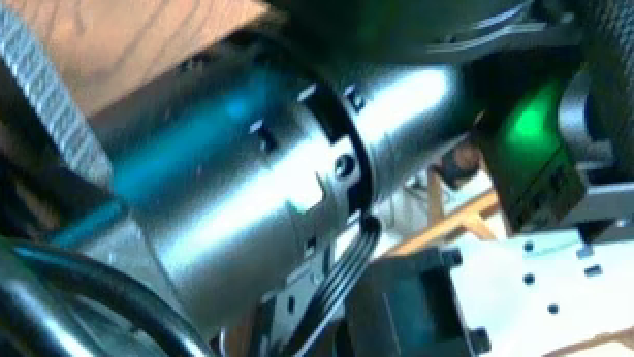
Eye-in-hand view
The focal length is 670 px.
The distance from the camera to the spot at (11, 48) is 10 centimetres.
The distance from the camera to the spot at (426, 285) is 37 centimetres.
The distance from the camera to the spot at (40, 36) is 48 centimetres.
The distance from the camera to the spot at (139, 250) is 11 centimetres.
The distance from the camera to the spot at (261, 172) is 13 centimetres.
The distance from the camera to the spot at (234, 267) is 13 centimetres.
